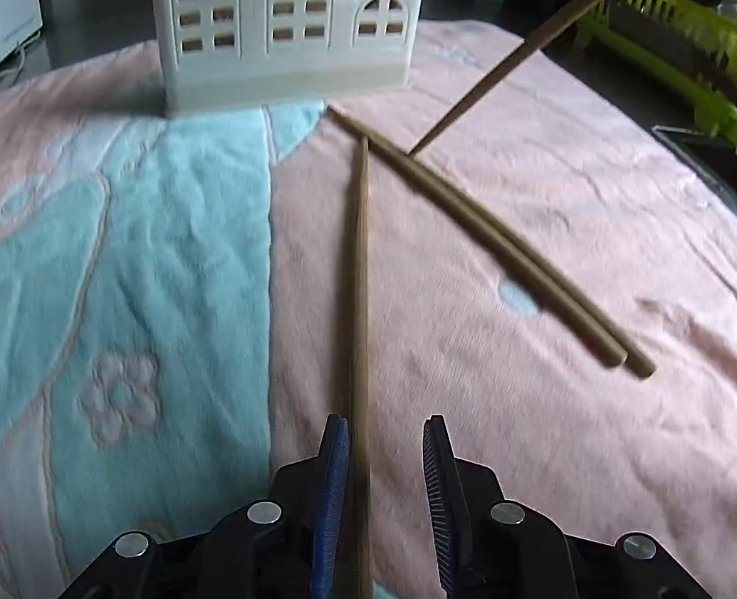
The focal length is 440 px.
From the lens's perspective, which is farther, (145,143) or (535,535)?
(145,143)

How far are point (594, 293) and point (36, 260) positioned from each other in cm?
28.3

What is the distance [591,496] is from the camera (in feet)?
0.427

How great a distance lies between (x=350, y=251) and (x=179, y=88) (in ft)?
0.619

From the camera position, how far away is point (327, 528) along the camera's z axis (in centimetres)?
7.4

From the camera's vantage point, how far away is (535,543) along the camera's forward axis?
0.208 feet

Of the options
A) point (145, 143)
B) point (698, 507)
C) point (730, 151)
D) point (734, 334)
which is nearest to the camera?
point (698, 507)

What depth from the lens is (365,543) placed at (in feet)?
0.390

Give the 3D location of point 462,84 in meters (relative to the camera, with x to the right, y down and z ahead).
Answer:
(0.080, -0.189, 0.347)

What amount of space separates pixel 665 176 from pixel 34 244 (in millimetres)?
441

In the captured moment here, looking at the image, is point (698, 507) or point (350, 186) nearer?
point (698, 507)

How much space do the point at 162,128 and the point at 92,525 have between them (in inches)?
9.94

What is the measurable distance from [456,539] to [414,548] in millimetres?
59

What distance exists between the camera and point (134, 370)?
150 mm

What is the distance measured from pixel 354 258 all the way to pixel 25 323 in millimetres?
158

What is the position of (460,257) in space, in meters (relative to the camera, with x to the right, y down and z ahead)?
(0.043, -0.020, 0.201)

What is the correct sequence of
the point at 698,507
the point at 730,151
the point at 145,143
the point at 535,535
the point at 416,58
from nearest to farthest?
the point at 535,535 → the point at 698,507 → the point at 145,143 → the point at 416,58 → the point at 730,151

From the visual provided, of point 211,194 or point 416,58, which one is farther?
point 416,58

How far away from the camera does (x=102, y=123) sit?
27.4cm

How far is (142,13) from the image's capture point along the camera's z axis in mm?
607

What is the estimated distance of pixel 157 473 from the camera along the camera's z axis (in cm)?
12.6

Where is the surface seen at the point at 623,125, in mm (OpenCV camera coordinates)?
(242, -170, 347)

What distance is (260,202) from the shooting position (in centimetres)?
21.6
